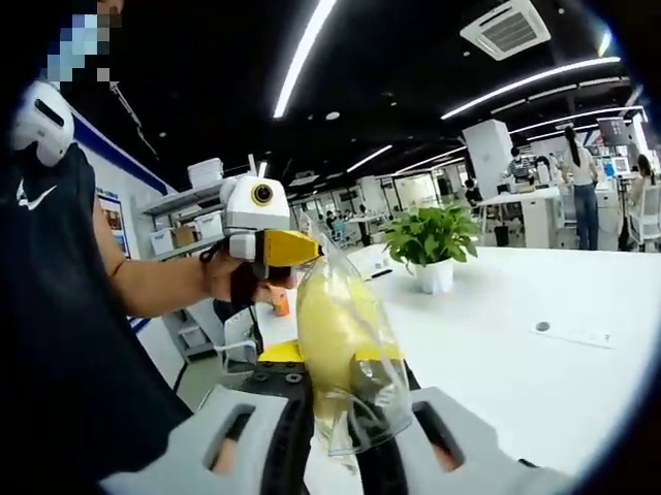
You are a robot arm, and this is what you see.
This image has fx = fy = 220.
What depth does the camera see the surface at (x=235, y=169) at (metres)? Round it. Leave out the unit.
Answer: 4.0
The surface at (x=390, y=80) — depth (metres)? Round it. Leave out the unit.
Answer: 2.3
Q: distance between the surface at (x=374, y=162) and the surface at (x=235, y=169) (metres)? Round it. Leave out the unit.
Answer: 3.6
